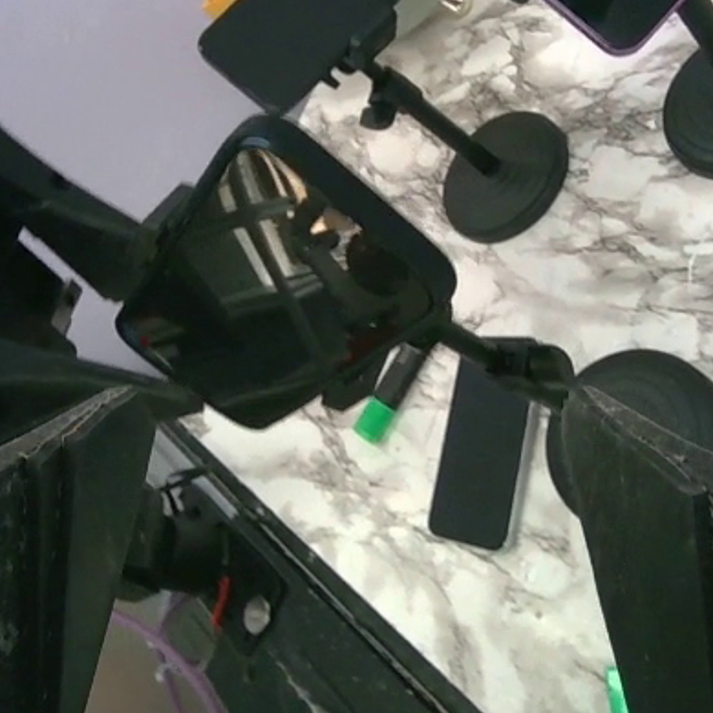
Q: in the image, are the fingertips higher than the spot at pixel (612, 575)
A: yes
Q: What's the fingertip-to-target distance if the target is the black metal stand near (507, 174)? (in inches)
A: 17.2 inches
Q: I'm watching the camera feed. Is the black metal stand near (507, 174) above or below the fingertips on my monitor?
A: above
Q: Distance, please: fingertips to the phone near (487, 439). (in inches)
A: 14.2 inches
